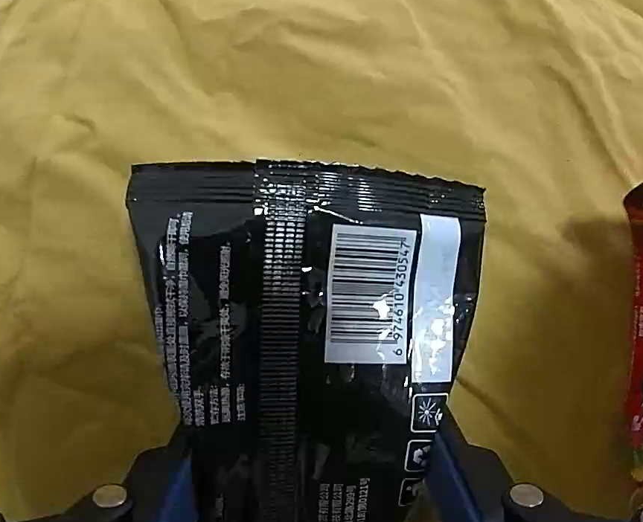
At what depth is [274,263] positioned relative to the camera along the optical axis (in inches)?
3.45

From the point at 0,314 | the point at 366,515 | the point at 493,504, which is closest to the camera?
the point at 493,504

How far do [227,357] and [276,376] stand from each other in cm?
1.1

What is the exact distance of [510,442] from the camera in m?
0.135

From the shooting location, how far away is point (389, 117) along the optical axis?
133mm

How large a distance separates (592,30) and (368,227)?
137 mm

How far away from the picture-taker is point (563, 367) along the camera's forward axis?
0.449 ft

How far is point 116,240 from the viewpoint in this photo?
0.128 metres

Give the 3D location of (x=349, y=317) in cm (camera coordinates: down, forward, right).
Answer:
(1.1, 9.1, 0.6)

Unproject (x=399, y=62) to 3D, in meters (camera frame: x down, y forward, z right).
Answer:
(-0.062, 0.133, 0.024)

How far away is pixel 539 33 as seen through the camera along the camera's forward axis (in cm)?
13.6

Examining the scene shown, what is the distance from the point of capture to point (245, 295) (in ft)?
0.286

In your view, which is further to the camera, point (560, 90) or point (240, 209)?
point (560, 90)

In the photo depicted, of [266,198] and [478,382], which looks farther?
[478,382]

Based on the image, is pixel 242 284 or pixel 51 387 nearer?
pixel 242 284

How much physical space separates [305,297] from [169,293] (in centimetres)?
2.6

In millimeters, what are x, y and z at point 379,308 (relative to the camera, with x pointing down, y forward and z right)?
(10, 91, 12)

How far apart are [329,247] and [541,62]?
0.365 ft

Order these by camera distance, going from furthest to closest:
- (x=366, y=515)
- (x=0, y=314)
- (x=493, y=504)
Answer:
1. (x=0, y=314)
2. (x=366, y=515)
3. (x=493, y=504)

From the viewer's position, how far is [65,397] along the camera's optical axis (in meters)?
0.125

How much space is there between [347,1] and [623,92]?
0.108 m

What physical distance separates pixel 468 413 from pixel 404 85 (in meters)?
0.104

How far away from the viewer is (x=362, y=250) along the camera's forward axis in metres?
0.090
